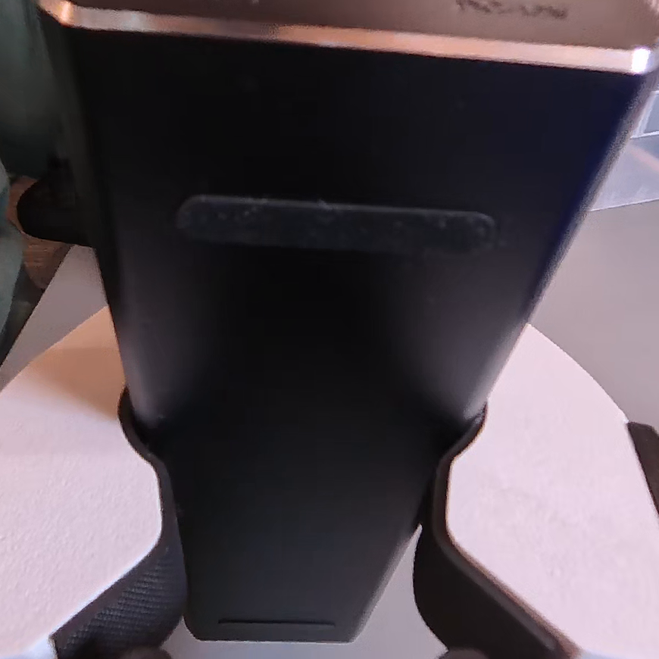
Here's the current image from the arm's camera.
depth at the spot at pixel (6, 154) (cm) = 41.9
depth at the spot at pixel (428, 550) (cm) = 7.6
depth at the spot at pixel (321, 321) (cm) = 6.7
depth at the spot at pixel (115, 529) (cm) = 7.3
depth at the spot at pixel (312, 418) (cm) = 8.0
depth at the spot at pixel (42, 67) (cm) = 39.9
